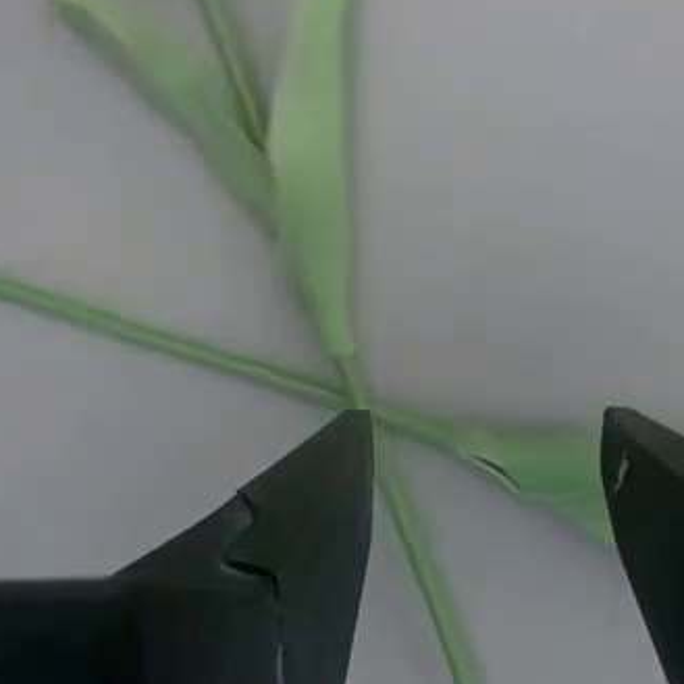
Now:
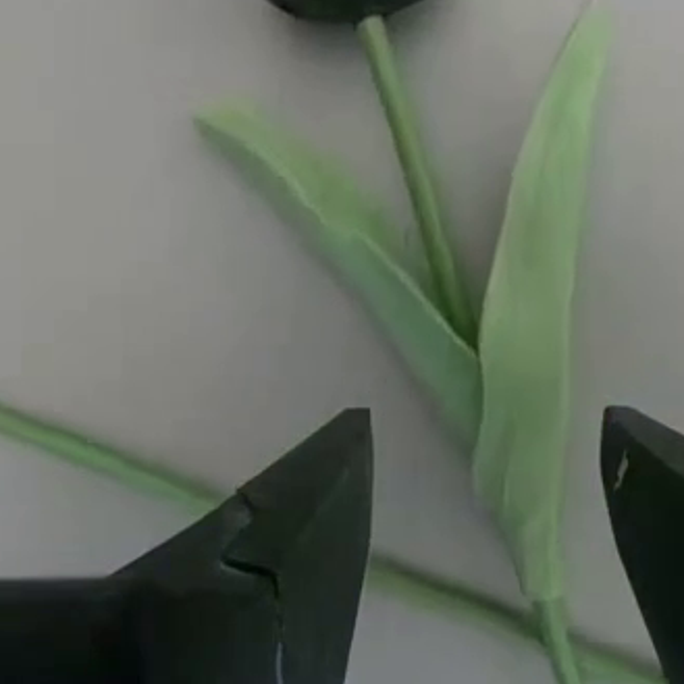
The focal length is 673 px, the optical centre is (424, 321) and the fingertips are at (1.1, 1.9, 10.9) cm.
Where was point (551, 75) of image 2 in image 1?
out of view
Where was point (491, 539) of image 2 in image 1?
[294, 310]
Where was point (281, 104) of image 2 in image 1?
out of view
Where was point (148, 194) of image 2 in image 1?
[17, 62]
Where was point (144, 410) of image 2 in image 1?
[27, 242]
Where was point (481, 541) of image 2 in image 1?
[285, 313]
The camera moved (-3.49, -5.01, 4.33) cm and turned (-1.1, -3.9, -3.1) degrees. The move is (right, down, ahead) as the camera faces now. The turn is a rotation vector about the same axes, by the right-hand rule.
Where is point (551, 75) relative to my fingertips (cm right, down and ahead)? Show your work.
In image 1: out of view, so can't triangulate
Depth ≈ 12.5 cm
Right of the camera = (x - centre x) * depth / focal length = (551 - 424) * 12.5 / 673 = 2.4 cm
Down from the camera = (y - centre y) * depth / focal length = (75 - 321) * 12.5 / 673 = -4.6 cm
From the fingertips = (right, down, depth) - fingertips = (2.4, -4.6, 12.5) - (1.1, 1.9, 10.9) = (1.3, -6.5, 1.6) cm
Between the fingers? no
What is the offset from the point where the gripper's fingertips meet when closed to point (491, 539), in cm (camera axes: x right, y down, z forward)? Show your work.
In image 1: (294, 310)
Lens distortion: small
With the camera's turn undone = (294, 310) rotated by (1.1, 3.9, 3.1) degrees = (342, 292)
Parallax in y = 292 - 539 = -247 px
Pixels from centre = 292 - 321 = -29 px
Depth = (focal length * move down - pixels from centre * move ahead) / parallax = (673 * (-5.01) - (-29) * 4.33) / (-247) = (-3371.73 - (-125.57)) / (-247) = -3246.16 / (-247) = 13.1 cm
Right of the camera = (x - centre x) * depth / focal length = (491 - 424) * 13.1 / 673 = 1.3 cm
Down from the camera = (y - centre y) * depth / focal length = (539 - 321) * 13.1 / 673 = 4.2 cm
From the fingertips = (right, down, depth) - fingertips = (1.3, 4.2, 13.1) - (1.1, 1.9, 10.9) = (0.2, 2.3, 2.2) cm
Between the fingers? no
